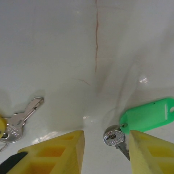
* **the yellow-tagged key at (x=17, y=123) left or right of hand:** Left.
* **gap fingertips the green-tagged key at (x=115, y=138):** 17 mm.
